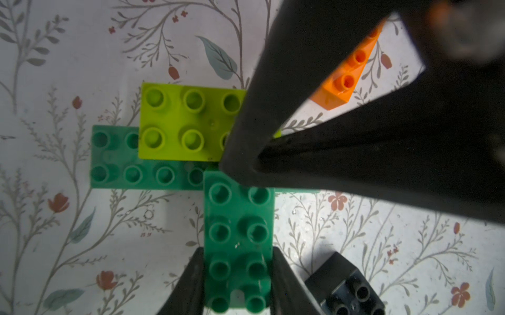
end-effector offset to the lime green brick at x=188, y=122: 23mm left, 65mm up and 14mm forward.
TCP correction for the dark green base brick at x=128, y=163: 62mm left and 40mm up.
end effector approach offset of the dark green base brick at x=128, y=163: 23mm.
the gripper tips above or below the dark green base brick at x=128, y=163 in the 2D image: Below.
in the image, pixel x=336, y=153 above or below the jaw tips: Above.
